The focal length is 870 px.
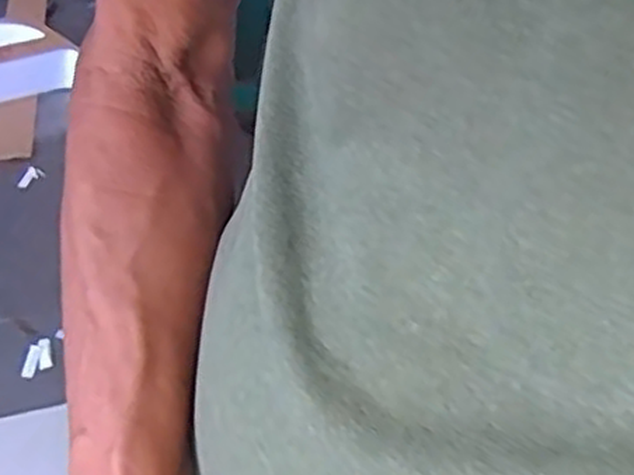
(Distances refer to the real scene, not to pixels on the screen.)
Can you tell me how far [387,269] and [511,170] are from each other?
6.0 centimetres

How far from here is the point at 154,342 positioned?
1.175ft

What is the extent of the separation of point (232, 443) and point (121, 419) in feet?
0.21

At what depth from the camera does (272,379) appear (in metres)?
0.28

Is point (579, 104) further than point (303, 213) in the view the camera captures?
No

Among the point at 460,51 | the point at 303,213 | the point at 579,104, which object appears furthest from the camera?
the point at 303,213

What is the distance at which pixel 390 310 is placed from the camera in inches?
10.45

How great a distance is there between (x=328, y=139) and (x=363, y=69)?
0.05 m

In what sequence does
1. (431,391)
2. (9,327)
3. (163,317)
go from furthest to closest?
(9,327) > (163,317) > (431,391)

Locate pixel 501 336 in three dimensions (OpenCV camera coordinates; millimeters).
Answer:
(53, 28, 254)

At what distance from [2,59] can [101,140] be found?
441 millimetres

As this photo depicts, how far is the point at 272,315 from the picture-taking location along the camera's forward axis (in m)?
0.28

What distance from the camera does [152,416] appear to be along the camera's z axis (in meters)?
0.35

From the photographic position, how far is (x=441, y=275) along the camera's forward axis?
10.25 inches

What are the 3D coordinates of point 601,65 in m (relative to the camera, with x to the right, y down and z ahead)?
(0.060, -0.037, 0.187)

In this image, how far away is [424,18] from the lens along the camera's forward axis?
22.0 cm

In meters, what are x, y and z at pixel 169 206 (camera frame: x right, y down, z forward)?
(-0.064, -0.013, 0.372)

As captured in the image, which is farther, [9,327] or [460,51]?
[9,327]

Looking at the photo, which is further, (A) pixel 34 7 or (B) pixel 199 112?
(A) pixel 34 7

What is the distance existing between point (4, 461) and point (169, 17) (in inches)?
11.32

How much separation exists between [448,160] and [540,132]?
0.04 metres

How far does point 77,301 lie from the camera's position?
0.36 m

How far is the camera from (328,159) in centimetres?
29.7
